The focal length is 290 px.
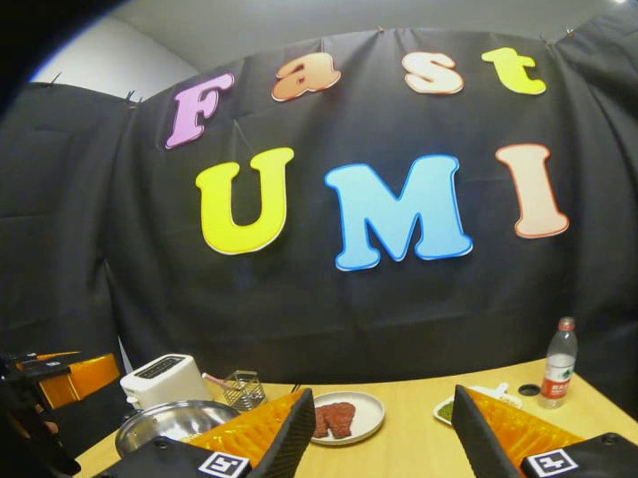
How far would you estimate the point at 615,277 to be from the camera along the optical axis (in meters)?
0.472

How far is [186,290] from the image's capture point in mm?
842

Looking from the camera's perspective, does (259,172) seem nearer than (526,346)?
No

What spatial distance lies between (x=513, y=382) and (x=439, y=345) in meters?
0.233

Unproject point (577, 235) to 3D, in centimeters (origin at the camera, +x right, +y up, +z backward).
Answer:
(70.9, 3.9, -56.0)

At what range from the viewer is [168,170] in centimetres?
89.6

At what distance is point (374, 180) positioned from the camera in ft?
2.417

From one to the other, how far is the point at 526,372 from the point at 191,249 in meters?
1.042

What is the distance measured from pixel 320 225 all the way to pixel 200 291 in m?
0.443

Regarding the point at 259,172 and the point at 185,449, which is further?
the point at 259,172

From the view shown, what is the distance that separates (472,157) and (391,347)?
0.635 meters

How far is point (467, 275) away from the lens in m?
0.648

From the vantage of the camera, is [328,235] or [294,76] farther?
[294,76]

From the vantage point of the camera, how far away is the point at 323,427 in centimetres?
46.6

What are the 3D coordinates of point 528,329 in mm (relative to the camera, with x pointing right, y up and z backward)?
(556, -267, -577)

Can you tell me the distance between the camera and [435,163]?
70.0 cm

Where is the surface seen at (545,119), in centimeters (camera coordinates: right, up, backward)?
(67.5, 47.8, -62.2)

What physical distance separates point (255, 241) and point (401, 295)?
1.411ft

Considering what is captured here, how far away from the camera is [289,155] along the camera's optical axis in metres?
0.804

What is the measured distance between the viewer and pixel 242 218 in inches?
32.30

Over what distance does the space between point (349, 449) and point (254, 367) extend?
0.457 m

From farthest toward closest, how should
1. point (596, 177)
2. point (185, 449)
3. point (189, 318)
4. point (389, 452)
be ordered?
point (189, 318), point (596, 177), point (389, 452), point (185, 449)

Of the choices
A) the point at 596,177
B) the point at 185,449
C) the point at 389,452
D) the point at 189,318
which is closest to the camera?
the point at 185,449
